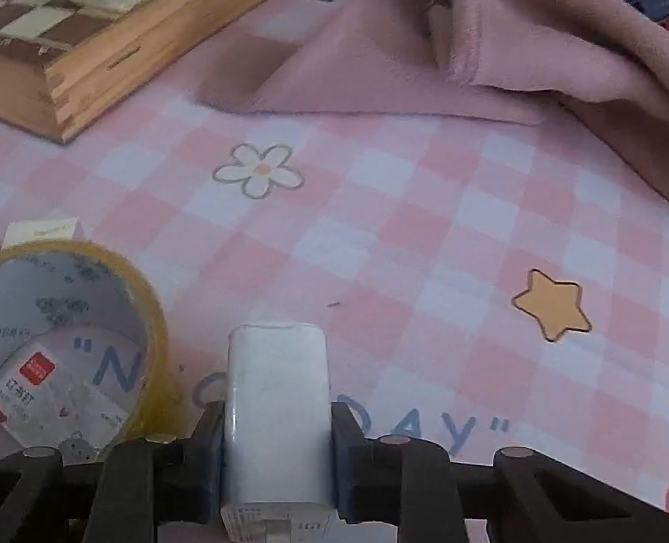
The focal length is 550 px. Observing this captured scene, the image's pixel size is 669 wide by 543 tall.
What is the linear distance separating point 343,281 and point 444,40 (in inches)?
5.57

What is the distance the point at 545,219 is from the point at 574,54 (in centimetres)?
8.5

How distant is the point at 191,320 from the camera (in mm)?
201

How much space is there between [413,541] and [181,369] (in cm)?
13.9

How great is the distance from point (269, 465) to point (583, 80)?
9.52 inches

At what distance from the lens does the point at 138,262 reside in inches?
8.47

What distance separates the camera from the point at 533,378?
0.654ft

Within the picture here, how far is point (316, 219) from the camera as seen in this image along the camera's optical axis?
23.8 centimetres

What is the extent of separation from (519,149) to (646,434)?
0.160m

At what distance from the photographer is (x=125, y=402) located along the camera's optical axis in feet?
0.546

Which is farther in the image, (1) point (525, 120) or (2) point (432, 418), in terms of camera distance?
(1) point (525, 120)

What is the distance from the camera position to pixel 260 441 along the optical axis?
0.369 ft

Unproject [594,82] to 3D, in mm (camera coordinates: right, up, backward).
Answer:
(134, 95, -251)

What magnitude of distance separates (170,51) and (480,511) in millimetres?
296

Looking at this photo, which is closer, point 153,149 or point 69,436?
point 69,436

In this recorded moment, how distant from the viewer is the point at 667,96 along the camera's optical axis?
0.243 metres

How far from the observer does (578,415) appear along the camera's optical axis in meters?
0.191

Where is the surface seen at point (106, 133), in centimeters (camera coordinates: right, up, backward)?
(-11.5, 7.2, -26.4)

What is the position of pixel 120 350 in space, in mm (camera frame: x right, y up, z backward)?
(-72, -27, -179)

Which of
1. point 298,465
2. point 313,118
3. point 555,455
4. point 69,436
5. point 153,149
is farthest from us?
point 313,118

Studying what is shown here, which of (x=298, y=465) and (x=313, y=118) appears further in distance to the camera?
(x=313, y=118)

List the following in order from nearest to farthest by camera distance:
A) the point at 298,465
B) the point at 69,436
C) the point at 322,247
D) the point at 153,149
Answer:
the point at 298,465
the point at 69,436
the point at 322,247
the point at 153,149

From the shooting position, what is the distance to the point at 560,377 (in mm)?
201
